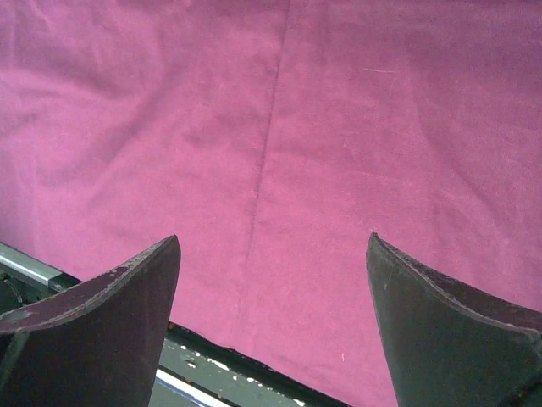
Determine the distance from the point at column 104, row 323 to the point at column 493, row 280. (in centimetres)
Looks like 25.5 centimeters.

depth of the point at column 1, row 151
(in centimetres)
I'd say 43.3 centimeters.

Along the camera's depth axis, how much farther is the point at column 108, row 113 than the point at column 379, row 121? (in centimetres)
Depth difference is 9.7 centimeters.

